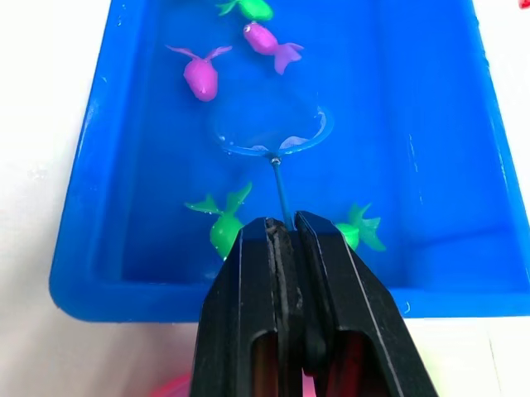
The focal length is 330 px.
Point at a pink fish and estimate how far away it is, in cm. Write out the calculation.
Location: (258, 36)
Edge pixels: (251, 22), (291, 61)
Span in the image = sqrt((291 - 251)**2 + (61 - 22)**2) = 56 px
Physical span ~ 3.4 cm
Depth = focal length * physical span / span in the image = 330 * 3.4 / 56 = 20.0 cm
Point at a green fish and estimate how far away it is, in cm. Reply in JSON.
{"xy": [224, 231], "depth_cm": 14.3}
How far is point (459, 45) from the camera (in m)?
0.170
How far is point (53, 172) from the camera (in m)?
0.169
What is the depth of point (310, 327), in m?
0.061
